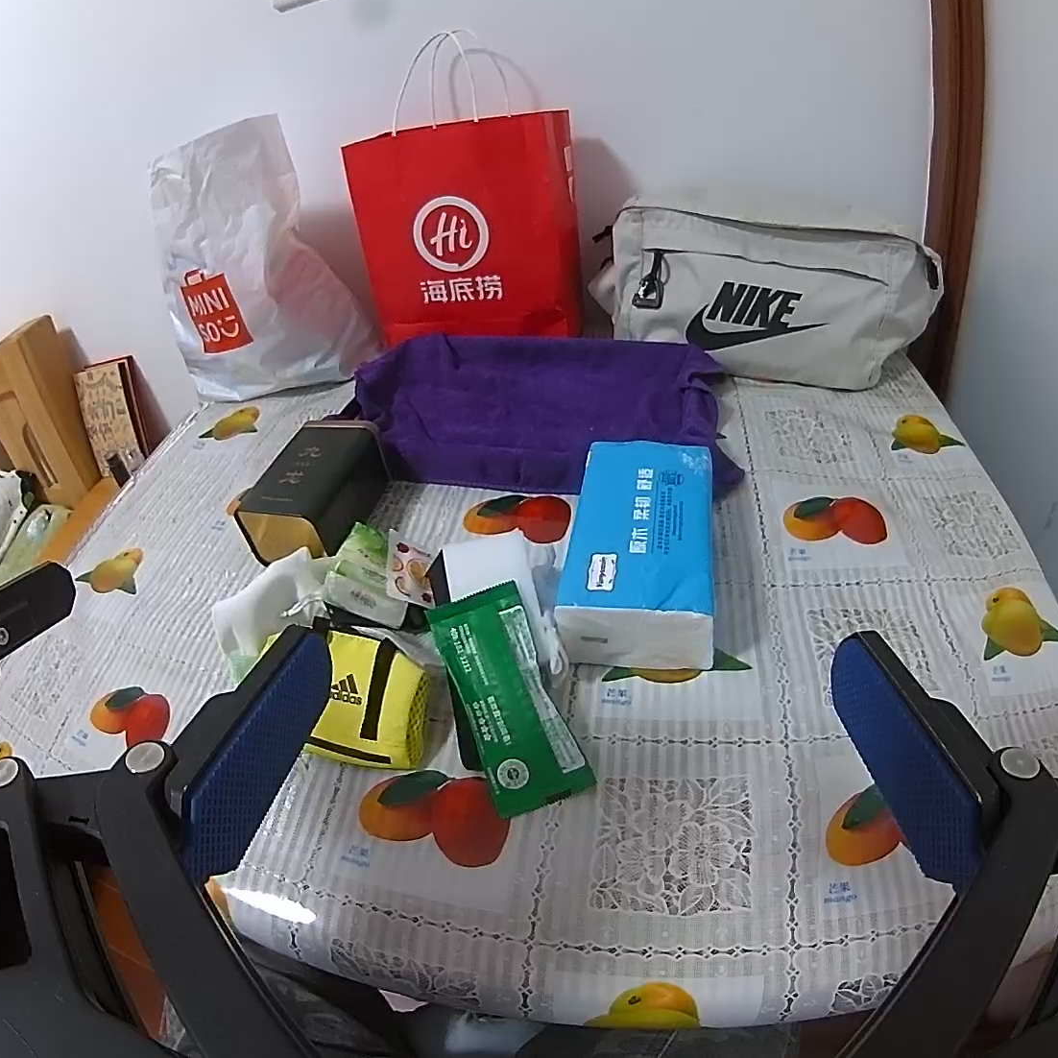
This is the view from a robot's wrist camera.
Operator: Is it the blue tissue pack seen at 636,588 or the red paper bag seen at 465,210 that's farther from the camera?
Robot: the red paper bag
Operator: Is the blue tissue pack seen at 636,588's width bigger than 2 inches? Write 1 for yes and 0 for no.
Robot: 1
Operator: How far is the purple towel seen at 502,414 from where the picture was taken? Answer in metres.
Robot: 0.567 metres
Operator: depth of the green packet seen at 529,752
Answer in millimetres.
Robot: 284 millimetres
